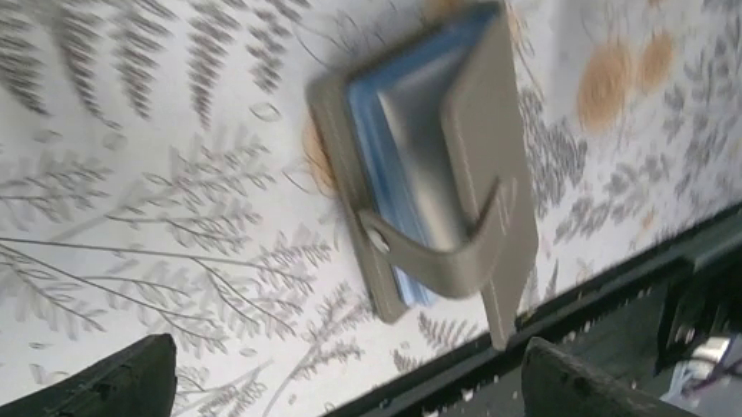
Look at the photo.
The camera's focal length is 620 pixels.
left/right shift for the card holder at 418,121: 0.9 inches right.
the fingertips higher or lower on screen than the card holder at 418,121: Lower.
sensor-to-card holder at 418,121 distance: 8.1 inches.
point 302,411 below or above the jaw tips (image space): Below.
